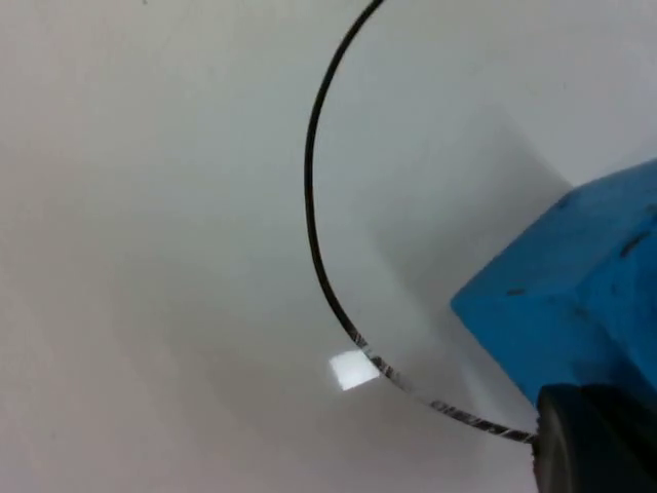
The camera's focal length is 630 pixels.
Operator: Which has the larger depth value, the surface at x=500, y=380 or the surface at x=60, y=460?
Robot: surface at x=500, y=380
Operator: Estimate the distance between the camera and the surface at x=240, y=156. (Unit: mm)
Robot: 155
Operator: Is the separation between the surface at x=582, y=156 and the camera under 400 mm? Reply YES or NO.
Robot: YES
